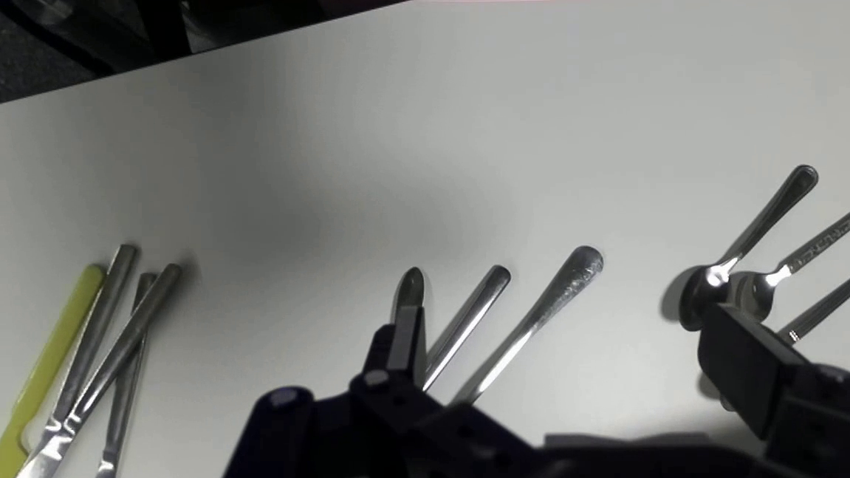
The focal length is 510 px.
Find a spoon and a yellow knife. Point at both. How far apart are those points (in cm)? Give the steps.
Spoon: at (707, 283), depth: about 31.3 cm
Yellow knife: at (80, 301), depth: about 30.5 cm
Offset in the image plane: about 38.1 cm
Depth offset = 31.3 - 30.5 = 0.8 cm
Distance = sqrt(offset in the image plane^2 + depth offset^2) = sqrt(38.1^2 + 0.8^2) = 38.1 cm
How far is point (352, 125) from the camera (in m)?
0.317
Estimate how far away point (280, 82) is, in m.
0.315
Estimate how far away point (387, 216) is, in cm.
31.7
